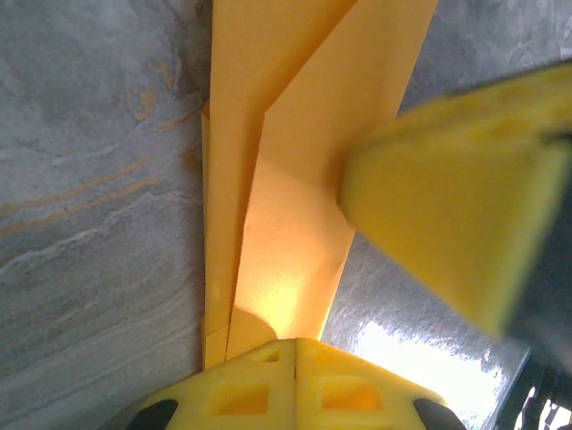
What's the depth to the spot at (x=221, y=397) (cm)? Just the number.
7.0
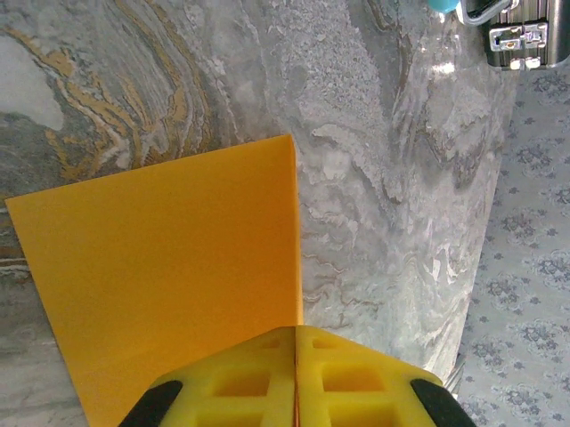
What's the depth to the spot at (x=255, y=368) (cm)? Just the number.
7.1
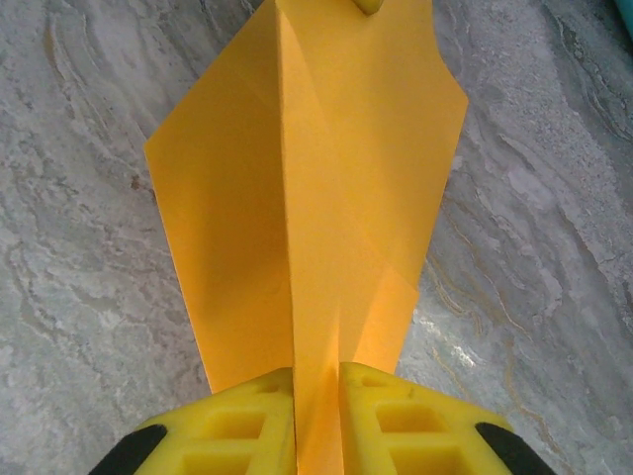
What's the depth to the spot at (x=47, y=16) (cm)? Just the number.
13.0
